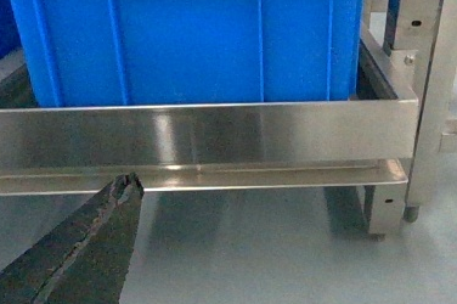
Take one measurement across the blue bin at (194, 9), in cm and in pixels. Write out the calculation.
Real size ≈ 32.3 cm
Opposite edges: (15, 13), (360, 6)
Apparent size = sqrt((360 - 15)^2 + (13 - 6)^2) = 345 px
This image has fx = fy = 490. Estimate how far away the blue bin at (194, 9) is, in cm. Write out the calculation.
Distance = focal length * real size / apparent size = 490 * 32.3 / 345 = 45.9 cm
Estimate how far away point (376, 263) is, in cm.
76.2
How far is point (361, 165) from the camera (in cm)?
54.7
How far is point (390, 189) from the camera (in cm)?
74.0
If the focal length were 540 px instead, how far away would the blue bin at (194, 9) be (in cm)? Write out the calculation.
Distance = focal length * real size / apparent size = 540 * 32.3 / 345 = 50.6 cm
